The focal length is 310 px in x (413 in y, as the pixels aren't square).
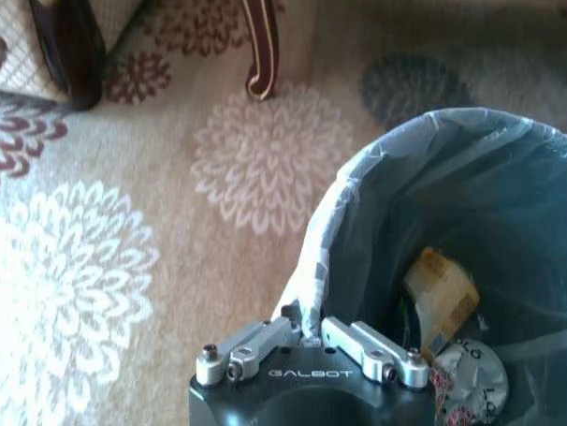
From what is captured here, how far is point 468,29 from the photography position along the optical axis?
1118 millimetres

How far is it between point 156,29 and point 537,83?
4.315ft

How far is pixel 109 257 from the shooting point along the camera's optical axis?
0.674 meters

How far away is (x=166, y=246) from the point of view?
27.10 inches

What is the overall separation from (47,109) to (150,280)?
1.937 feet

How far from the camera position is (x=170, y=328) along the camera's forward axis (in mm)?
602

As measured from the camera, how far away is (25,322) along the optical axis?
60.2 centimetres

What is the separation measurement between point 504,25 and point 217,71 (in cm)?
108.1

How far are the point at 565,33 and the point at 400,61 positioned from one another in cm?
65.7

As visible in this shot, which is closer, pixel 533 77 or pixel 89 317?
pixel 89 317

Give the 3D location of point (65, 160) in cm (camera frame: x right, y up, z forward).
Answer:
(-57.9, 10.5, 80.6)

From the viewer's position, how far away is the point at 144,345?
586 millimetres

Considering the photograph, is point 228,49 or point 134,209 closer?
point 134,209

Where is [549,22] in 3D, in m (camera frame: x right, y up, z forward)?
(1.018, 0.547, 1.142)

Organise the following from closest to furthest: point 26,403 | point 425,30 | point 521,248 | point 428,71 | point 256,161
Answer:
point 521,248 < point 26,403 < point 256,161 < point 428,71 < point 425,30

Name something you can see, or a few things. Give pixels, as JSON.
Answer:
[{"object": "trash bin", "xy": [356, 217]}]

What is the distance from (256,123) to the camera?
0.889m

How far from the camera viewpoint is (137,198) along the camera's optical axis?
2.466 feet
